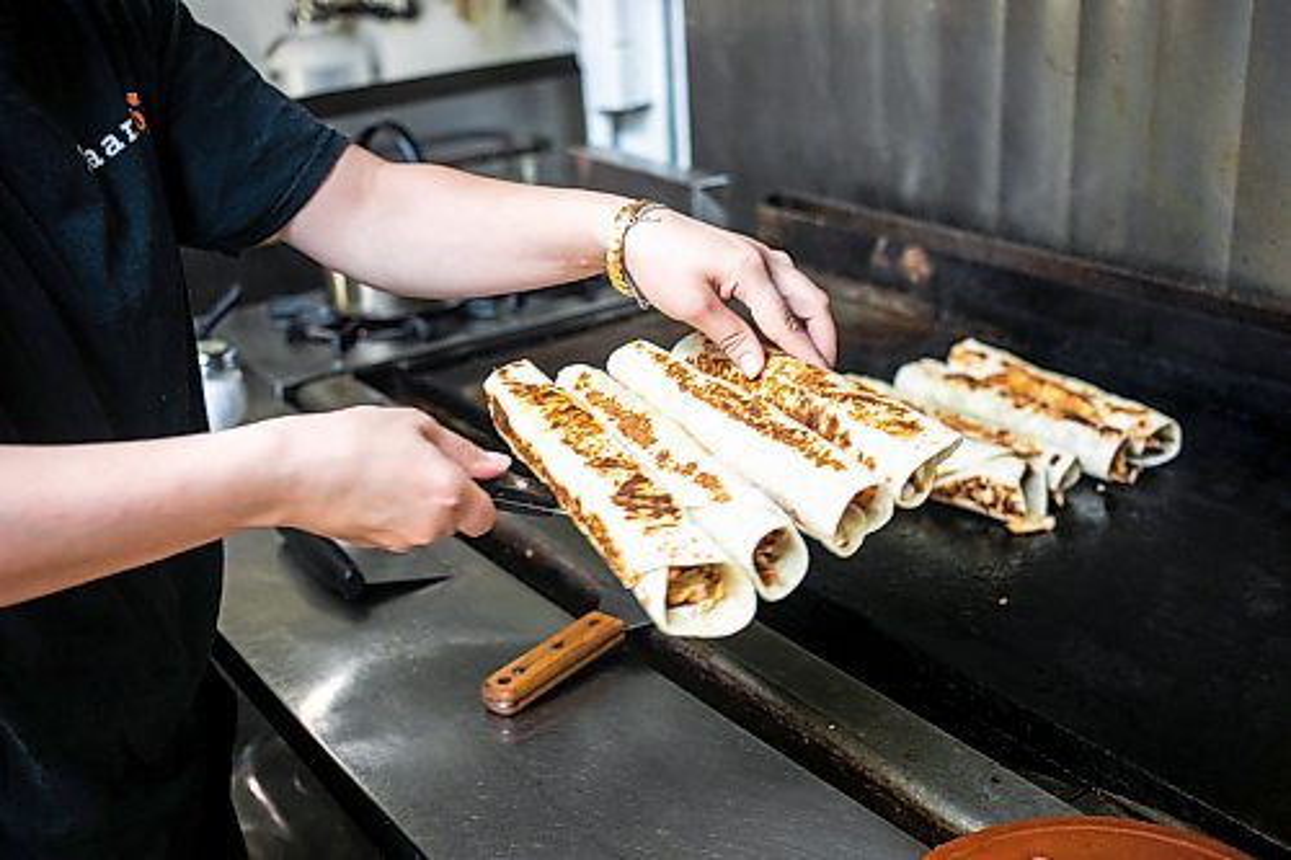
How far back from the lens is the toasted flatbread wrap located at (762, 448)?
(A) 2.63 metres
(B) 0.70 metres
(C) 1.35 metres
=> (C) 1.35 metres
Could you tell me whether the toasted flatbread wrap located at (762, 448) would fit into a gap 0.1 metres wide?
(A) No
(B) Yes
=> (B) Yes
